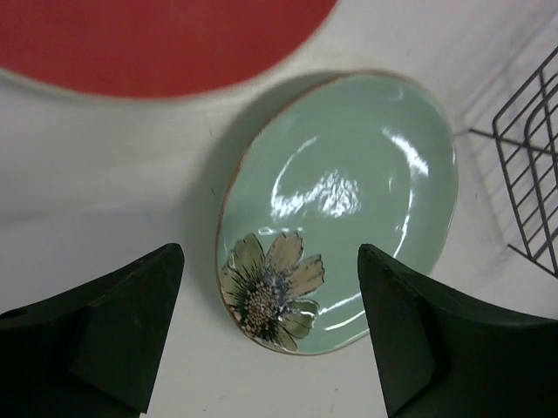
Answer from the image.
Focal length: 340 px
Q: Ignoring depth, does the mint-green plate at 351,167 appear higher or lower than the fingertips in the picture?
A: Higher
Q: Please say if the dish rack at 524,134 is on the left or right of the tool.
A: Right
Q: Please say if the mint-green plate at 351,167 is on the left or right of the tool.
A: Right
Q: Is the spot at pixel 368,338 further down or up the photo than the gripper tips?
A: Down
